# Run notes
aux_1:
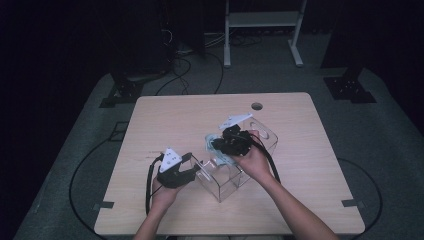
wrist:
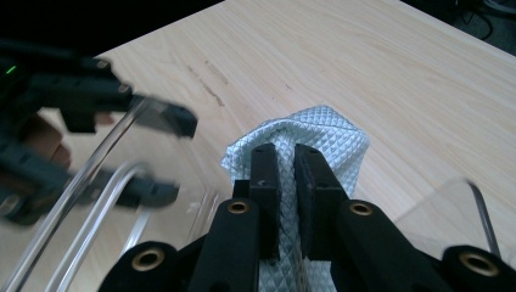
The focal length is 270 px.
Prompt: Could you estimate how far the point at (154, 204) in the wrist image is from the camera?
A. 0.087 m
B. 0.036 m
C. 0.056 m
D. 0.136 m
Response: D

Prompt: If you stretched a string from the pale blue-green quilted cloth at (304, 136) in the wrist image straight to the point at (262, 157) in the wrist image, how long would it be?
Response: 0.033 m.

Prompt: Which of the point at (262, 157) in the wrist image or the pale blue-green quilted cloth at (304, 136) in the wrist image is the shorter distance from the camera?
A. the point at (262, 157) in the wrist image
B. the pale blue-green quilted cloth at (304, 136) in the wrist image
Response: A

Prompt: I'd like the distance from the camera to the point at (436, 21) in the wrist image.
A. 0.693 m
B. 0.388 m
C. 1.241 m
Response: B

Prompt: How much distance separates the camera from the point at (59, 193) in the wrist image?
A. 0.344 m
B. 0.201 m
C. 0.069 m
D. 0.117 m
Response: D

